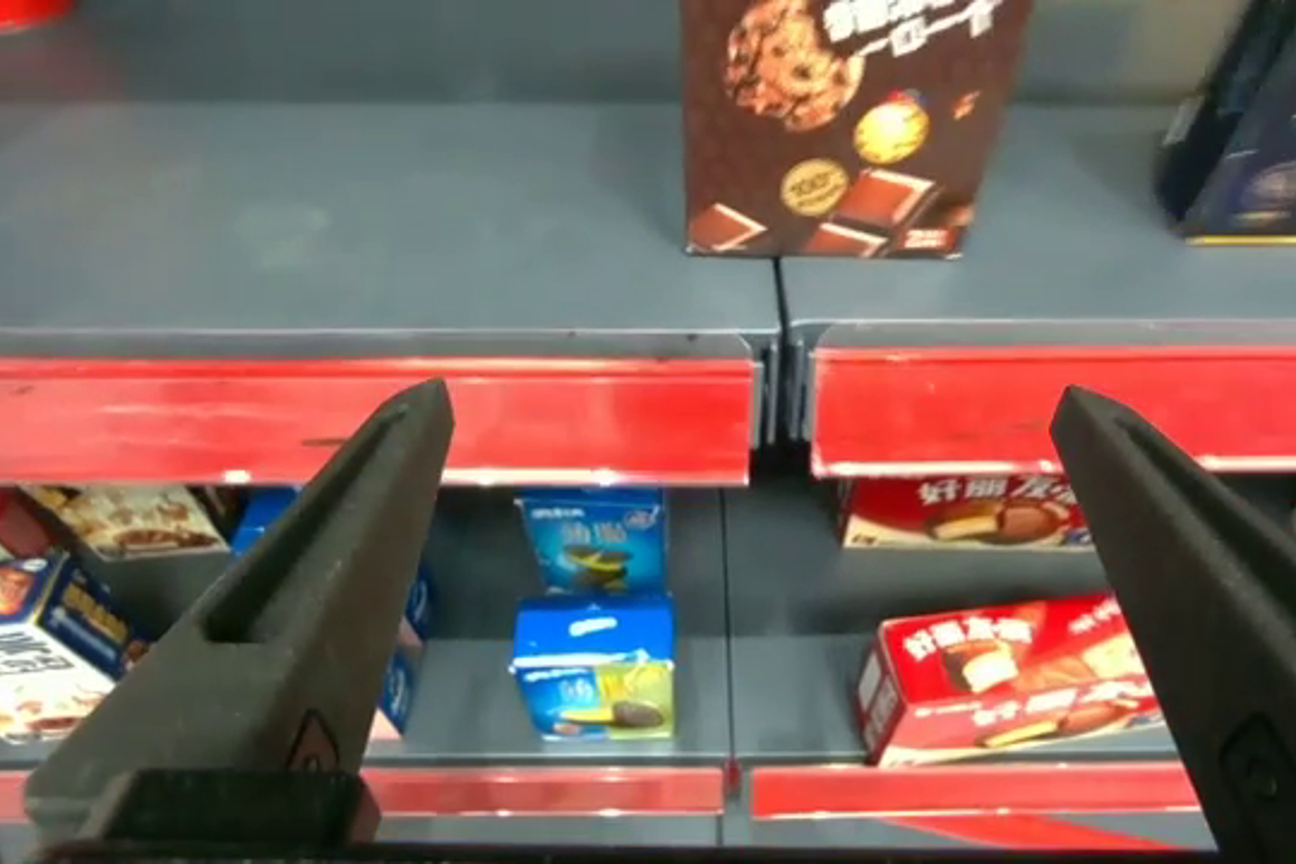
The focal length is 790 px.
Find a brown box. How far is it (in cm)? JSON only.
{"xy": [846, 92], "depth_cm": 21.4}
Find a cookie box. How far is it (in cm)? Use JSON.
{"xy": [990, 680], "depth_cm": 49.0}
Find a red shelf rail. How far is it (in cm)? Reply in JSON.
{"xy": [68, 421], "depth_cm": 24.3}
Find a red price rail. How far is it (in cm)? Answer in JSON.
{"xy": [1285, 349], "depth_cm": 23.8}
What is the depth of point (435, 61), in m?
0.355
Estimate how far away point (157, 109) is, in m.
0.328
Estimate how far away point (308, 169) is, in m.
0.298
